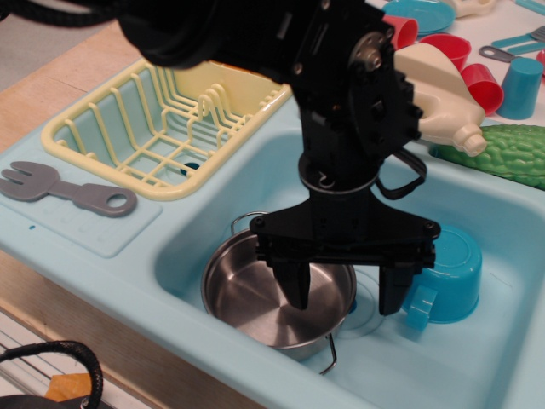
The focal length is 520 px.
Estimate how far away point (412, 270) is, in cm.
27.9
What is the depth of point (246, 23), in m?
0.159
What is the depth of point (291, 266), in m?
0.291
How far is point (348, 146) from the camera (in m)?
0.224
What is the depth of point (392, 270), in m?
0.280
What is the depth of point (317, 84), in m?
0.186
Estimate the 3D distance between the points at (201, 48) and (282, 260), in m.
0.166
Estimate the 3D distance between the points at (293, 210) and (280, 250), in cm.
2.4
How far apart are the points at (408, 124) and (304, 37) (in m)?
0.082
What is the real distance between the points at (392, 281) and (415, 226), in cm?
3.5
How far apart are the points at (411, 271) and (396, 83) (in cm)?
11.3
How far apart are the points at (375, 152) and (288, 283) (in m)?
0.109
